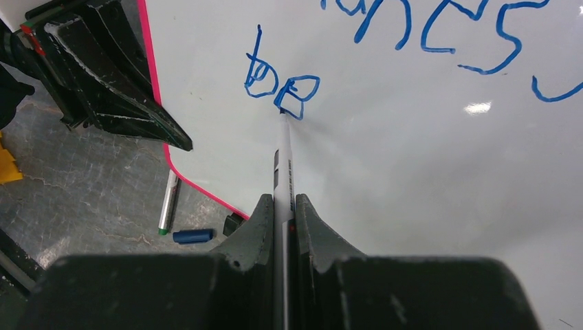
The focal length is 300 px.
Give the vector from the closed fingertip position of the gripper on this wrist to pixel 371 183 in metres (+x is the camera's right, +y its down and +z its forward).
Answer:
(0.055, -0.006, 0.045)

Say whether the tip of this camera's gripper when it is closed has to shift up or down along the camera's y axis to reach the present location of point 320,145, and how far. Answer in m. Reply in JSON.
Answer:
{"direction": "up", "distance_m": 0.031}

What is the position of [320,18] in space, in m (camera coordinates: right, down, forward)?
(0.014, -0.070, 0.139)

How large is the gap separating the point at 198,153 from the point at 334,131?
0.455 feet

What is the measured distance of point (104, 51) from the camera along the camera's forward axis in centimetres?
21.8

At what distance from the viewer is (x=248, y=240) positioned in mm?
82

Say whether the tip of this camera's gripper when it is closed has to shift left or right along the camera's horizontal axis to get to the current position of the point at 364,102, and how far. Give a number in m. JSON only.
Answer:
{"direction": "right", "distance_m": 0.041}

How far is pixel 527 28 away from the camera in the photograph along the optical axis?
0.355ft

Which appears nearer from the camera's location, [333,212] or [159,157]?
[333,212]

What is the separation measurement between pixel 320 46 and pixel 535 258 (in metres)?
0.178

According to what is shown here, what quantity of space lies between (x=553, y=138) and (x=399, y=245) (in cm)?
12.3

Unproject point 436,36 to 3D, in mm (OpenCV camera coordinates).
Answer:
(61, -54, 123)

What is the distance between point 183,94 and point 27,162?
0.278 m

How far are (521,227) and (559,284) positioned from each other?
5.5cm

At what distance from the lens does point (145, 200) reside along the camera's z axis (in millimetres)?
336

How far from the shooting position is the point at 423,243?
0.211m

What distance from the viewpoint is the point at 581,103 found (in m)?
0.117

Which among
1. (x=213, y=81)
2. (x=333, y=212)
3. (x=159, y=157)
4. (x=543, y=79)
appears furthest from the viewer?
(x=159, y=157)

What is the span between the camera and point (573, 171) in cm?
13.5

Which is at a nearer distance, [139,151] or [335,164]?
[335,164]

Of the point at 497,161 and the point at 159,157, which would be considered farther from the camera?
the point at 159,157

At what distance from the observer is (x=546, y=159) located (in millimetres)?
136

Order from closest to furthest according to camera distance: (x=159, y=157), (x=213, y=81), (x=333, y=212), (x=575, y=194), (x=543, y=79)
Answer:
(x=543, y=79) → (x=575, y=194) → (x=213, y=81) → (x=333, y=212) → (x=159, y=157)

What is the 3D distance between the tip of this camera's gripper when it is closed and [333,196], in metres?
0.079

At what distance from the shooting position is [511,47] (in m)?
0.114

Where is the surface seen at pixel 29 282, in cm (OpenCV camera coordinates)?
(-31.1, 13.9, 35.1)

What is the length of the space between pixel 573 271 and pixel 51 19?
0.358m
